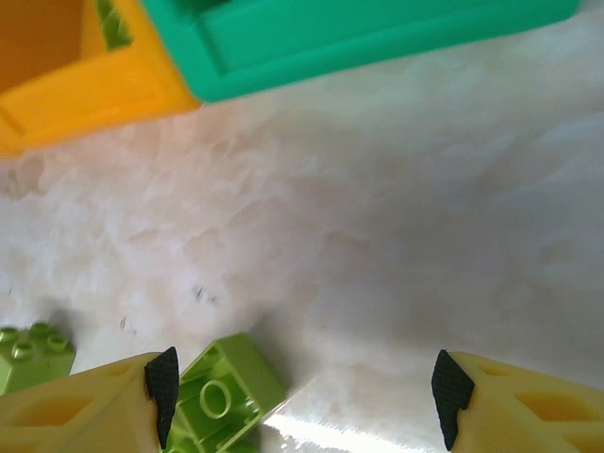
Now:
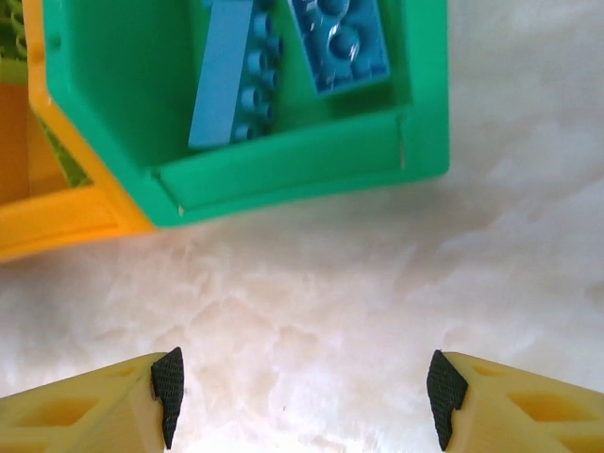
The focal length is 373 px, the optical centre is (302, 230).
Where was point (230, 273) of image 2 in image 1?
[275, 169]
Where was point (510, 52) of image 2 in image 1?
out of view
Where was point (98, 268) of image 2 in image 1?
[137, 165]
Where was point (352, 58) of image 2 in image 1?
out of view
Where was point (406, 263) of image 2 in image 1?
[495, 157]
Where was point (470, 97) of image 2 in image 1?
out of view
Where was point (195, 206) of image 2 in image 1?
[240, 64]
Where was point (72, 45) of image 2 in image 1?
out of view
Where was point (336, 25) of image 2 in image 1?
out of view
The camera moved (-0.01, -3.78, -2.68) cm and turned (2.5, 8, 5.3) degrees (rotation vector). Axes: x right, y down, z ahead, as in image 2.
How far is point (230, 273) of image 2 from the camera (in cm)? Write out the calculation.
Match in image 1: (275, 169)
Lens distortion: small
Without the rotation = (275, 169) rotated by (-2.5, -8, -5.3) degrees = (217, 190)
Parallax in y = 190 - 273 = -83 px
Pixels from centre = 190 - 230 = -40 px
Depth = (focal length * move down - pixels from centre * move ahead) / parallax = (373 * (-3.78) - (-40) * (-2.68)) / (-83) = (-1409.94 - 107.2) / (-83) = -1517.14 / (-83) = 18.3 cm
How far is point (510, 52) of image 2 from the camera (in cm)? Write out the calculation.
Match in image 1: out of view, so can't triangulate
Estimated depth ≈ 15.2 cm
